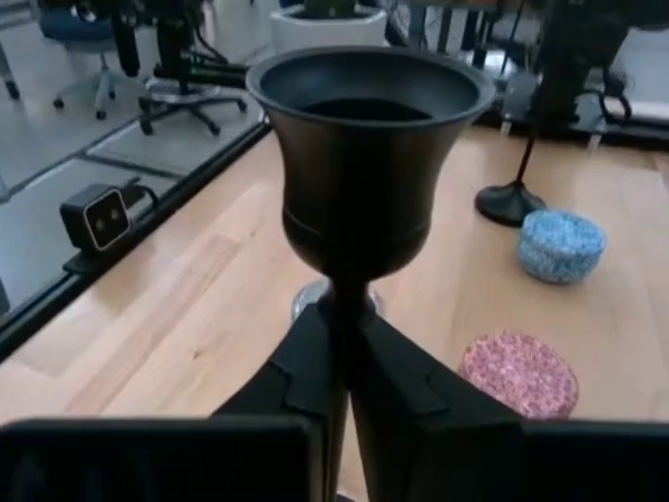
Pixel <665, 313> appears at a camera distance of 36.6 cm.
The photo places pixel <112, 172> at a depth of 211.6 cm.
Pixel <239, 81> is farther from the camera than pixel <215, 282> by 37.0 cm.
